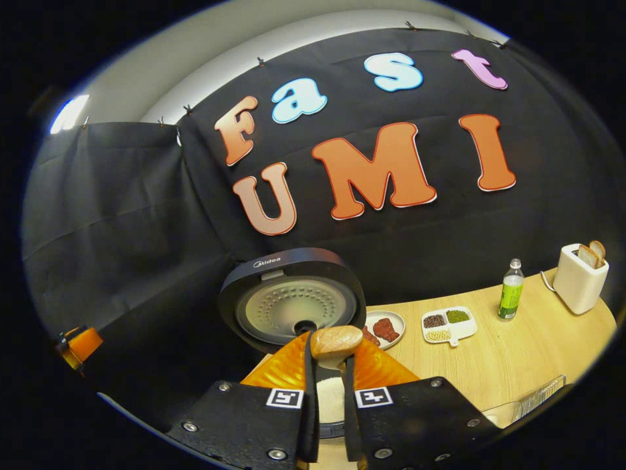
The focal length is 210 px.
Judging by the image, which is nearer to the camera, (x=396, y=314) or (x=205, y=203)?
(x=396, y=314)

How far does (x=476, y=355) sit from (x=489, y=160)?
25.77 inches

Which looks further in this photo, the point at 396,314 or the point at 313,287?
the point at 396,314

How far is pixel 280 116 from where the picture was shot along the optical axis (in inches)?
27.13

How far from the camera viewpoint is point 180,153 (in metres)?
0.899

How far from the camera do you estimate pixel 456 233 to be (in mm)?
577

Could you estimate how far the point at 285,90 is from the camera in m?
0.646

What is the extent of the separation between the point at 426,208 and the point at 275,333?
592 mm

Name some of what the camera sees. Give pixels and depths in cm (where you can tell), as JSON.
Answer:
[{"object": "wooden table", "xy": [520, 359]}, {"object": "wooden spoon", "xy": [336, 339], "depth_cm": 10.7}, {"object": "rice cooker", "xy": [289, 307], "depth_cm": 32.6}, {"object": "green bottle", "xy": [510, 297]}, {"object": "clear container", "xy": [527, 399]}, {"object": "white toaster", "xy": [579, 281]}]

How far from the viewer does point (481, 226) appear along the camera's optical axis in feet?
1.736

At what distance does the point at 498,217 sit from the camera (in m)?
0.489

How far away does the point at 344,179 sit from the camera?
0.677m

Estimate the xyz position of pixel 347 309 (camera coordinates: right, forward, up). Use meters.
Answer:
(0.058, 0.334, -0.146)

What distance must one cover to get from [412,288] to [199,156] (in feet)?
3.937

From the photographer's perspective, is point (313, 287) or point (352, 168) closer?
point (313, 287)

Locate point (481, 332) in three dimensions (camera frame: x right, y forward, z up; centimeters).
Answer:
(45.2, 36.3, -30.1)

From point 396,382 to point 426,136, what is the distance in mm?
707

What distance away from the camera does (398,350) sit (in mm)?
451
